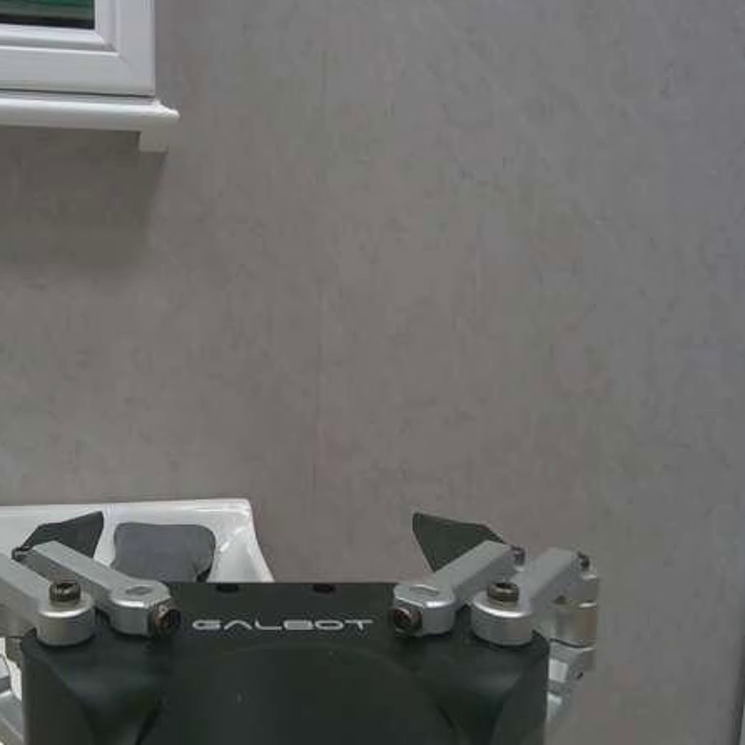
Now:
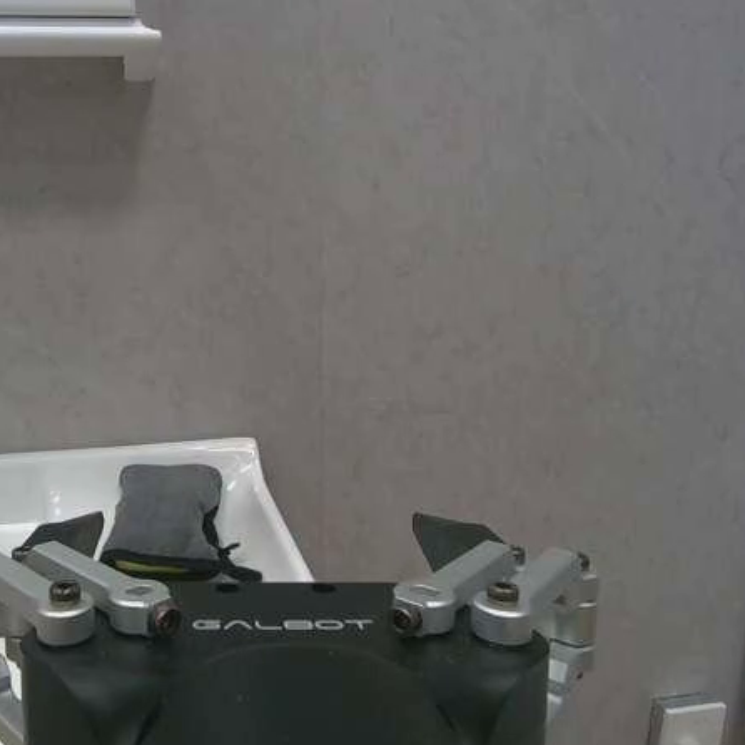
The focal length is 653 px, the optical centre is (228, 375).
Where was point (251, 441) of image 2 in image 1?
[245, 503]
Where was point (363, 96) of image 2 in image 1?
[364, 175]
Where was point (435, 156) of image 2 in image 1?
[431, 233]
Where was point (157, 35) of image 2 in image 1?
[174, 114]
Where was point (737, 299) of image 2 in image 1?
[718, 380]
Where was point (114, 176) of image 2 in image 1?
[123, 240]
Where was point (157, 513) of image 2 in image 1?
[151, 574]
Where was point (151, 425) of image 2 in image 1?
[146, 482]
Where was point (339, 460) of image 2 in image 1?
[331, 524]
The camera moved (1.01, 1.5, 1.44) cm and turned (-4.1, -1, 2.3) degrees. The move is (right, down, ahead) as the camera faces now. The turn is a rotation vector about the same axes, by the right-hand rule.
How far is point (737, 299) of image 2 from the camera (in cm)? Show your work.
Match in image 1: (718, 380)
Lens distortion: too large to triangulate
Depth by eye ≈ 76.5 cm
